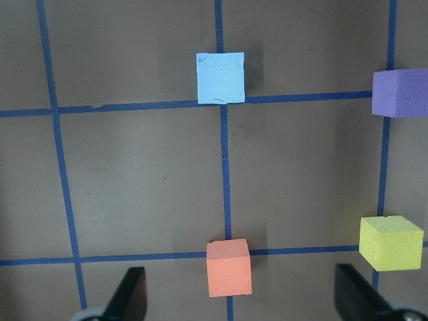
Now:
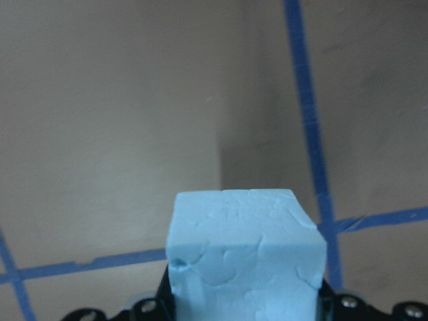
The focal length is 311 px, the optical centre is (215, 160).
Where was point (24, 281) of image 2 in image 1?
[60, 115]
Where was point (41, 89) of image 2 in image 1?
[91, 9]
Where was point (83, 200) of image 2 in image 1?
[102, 71]
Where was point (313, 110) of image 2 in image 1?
[220, 39]
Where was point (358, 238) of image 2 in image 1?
[236, 108]
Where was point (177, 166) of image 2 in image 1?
[153, 58]
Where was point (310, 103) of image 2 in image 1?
[218, 36]
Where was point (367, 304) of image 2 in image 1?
on the gripper
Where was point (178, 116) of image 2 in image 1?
[156, 33]
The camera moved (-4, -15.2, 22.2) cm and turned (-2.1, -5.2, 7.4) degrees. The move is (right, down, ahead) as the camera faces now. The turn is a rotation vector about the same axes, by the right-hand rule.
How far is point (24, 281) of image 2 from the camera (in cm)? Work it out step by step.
Match in image 1: (60, 115)
Lens distortion: small
Without the rotation = (60, 115) rotated by (2.1, 5.2, -7.4) degrees = (88, 123)
Disparity in y = 123 - 281 = -158 px
Pixels from centre = 123 - 160 = -37 px
Depth = (focal length * move down - pixels from centre * move ahead) / disparity = (311 * (-15.2) - (-37) * 22.2) / (-158) = (-4727.2 - (-821.4)) / (-158) = -3905.8 / (-158) = 24.7 cm
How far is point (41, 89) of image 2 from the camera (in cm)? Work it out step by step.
Match in image 1: (91, 9)
Lens distortion: small
Without the rotation = (91, 9) rotated by (2.1, 5.2, -7.4) degrees = (102, 15)
Disparity in y = 15 - 89 = -74 px
Pixels from centre = 15 - 160 = -145 px
Depth = (focal length * move down - pixels from centre * move ahead) / disparity = (311 * (-15.2) - (-145) * 22.2) / (-74) = (-4727.2 - (-3219)) / (-74) = -1508.2 / (-74) = 20.4 cm
